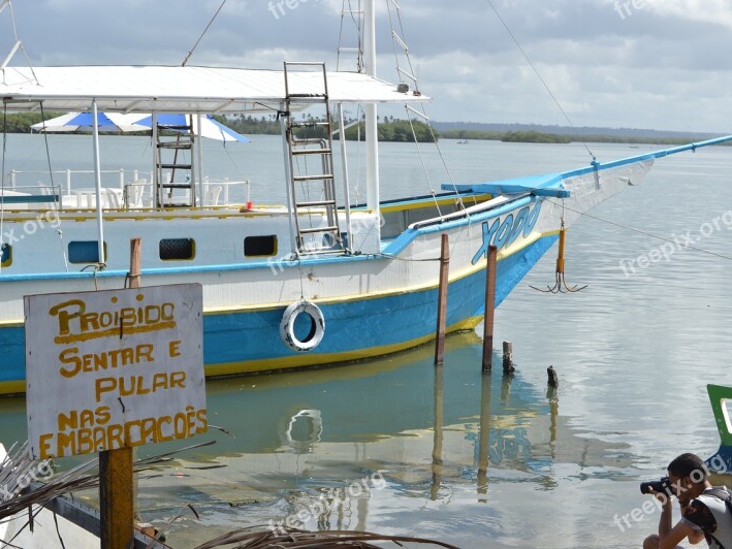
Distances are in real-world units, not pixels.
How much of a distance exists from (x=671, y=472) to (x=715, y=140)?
47.4 feet

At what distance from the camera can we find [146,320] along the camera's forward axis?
4.30 meters

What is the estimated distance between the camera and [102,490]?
4.36 metres

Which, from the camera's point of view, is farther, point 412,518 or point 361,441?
point 361,441

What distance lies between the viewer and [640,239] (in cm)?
3874

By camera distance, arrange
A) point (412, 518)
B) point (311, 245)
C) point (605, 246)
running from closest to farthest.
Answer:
point (412, 518) → point (311, 245) → point (605, 246)

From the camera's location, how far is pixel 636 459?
39.4 ft

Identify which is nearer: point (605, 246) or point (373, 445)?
point (373, 445)

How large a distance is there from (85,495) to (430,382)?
21.8ft

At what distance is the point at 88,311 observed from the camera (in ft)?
13.7

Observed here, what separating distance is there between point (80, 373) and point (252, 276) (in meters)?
9.94

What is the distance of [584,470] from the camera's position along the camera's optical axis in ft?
38.1

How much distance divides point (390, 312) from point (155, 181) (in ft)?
13.0

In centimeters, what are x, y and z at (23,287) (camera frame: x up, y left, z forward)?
(-16, 416, 1269)

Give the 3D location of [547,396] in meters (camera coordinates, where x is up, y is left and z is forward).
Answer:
(-1.75, -2.60, 15.10)

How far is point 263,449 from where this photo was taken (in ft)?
40.4

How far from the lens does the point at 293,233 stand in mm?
14464

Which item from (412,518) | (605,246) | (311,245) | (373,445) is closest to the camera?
(412,518)

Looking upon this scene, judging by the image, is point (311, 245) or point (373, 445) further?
point (311, 245)

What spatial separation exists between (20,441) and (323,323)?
4463 millimetres

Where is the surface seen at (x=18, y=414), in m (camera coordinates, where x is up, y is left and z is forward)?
(-1.73, 4.29, 12.92)

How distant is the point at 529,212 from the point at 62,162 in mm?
54623

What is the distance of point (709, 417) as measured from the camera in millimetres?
14145
